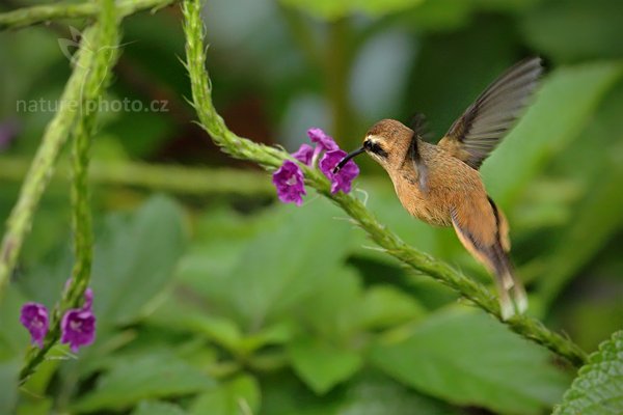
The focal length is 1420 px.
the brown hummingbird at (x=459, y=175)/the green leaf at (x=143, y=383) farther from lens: the green leaf
